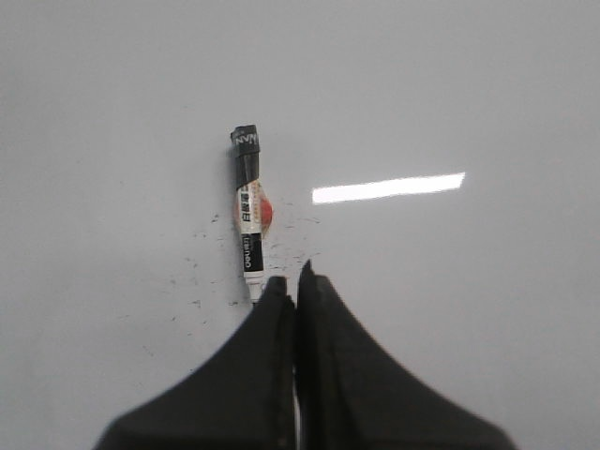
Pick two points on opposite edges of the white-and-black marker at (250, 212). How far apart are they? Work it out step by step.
Actual span ≈ 1.6 cm
Edges: (238, 214), (261, 212)
Span in the image = sqrt((261 - 238)^2 + (214 - 212)^2) = 23 px
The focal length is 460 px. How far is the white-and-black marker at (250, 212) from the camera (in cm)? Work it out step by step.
Distance = focal length * actual span / span in the image = 460 * 1.6 / 23 = 32.0 cm
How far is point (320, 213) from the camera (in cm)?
34.9
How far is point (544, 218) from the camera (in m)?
0.357
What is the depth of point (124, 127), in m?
0.345
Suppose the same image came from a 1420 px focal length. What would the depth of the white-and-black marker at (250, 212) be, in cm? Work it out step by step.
Distance = focal length * actual span / span in the image = 1420 * 1.6 / 23 = 98.8 cm
